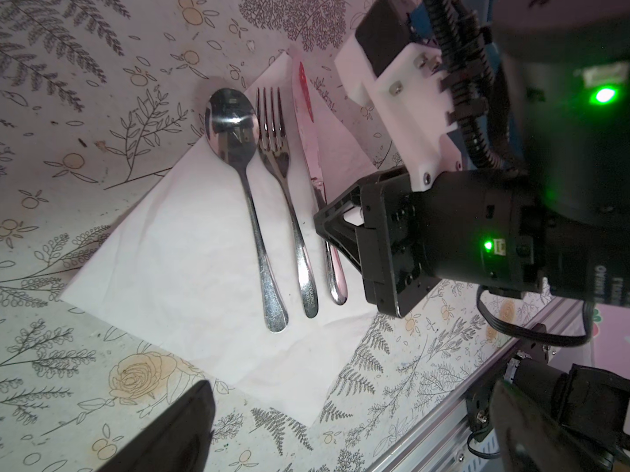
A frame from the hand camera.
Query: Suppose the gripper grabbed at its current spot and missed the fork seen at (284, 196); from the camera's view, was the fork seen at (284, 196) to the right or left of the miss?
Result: Left.
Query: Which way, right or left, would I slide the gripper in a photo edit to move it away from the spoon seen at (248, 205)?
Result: Right.
